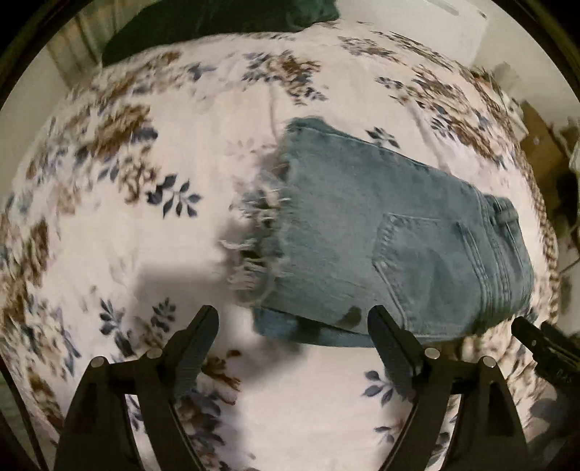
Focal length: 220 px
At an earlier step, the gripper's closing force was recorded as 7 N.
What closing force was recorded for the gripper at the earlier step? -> The recorded closing force was 7 N.
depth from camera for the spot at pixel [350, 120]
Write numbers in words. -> thirty centimetres
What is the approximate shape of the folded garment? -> Roughly rectangular.
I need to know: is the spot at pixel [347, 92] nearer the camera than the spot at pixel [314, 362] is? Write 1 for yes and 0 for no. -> 0
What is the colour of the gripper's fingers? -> The gripper's fingers are black.
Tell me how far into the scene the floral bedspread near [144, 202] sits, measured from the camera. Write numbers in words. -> twenty-two centimetres
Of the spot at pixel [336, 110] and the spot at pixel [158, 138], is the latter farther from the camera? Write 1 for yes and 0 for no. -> 0
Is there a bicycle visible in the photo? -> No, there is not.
